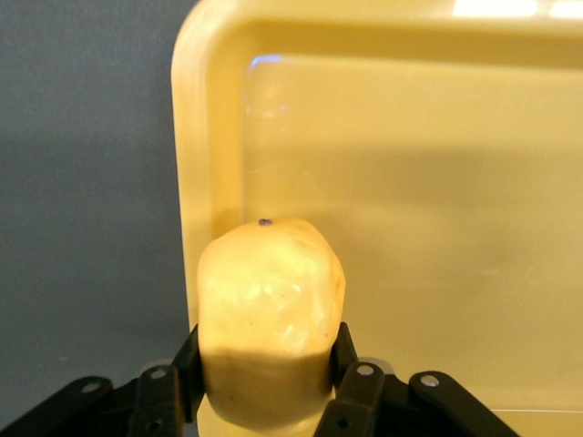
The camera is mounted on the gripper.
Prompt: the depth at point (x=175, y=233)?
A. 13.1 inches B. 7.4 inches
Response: B. 7.4 inches

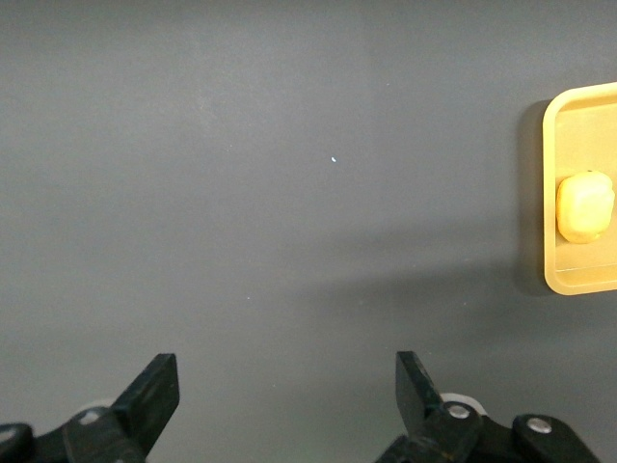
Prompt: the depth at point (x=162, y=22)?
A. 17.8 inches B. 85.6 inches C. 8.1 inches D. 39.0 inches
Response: A. 17.8 inches

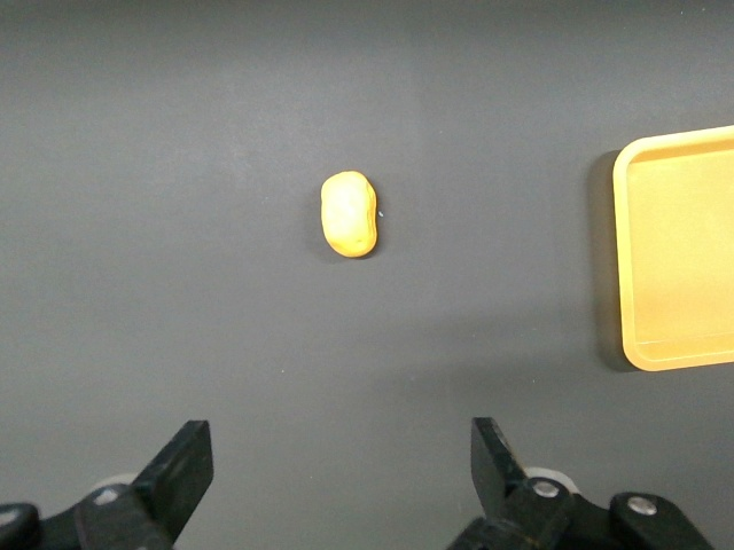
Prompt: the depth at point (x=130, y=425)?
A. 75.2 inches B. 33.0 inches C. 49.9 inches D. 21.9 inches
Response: D. 21.9 inches

